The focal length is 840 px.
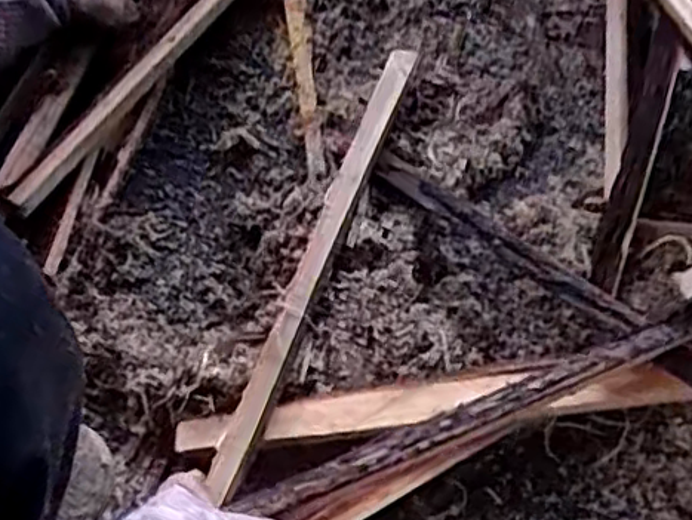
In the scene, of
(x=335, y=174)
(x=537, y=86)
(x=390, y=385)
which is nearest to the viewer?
(x=390, y=385)

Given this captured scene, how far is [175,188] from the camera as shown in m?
0.589

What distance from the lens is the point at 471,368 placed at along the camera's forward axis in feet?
1.658

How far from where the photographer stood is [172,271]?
0.565 metres

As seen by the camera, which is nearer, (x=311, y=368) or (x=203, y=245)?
(x=311, y=368)

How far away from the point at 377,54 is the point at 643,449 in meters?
0.333

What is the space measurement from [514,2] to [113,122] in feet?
1.049

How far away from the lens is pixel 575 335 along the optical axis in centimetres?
54.3

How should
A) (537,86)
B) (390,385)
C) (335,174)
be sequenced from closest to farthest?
(390,385) → (335,174) → (537,86)

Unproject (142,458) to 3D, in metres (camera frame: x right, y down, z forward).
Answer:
(-0.124, 0.121, 0.507)

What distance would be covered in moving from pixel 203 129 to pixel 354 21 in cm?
14.3

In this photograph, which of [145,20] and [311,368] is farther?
[145,20]

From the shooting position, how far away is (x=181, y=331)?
543mm

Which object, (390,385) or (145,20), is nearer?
(390,385)

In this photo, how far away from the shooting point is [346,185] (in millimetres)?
555

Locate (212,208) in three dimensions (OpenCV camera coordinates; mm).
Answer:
(-93, -36, 581)

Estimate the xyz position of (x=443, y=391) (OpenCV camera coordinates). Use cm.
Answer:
(5.7, 7.7, 49.4)

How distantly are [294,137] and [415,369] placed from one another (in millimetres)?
196

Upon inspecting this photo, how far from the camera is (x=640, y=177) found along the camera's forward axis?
537 mm

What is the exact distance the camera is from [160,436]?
509 mm

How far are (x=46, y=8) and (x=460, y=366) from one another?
0.352 meters

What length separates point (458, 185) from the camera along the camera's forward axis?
22.77 inches

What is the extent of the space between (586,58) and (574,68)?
0.038 ft
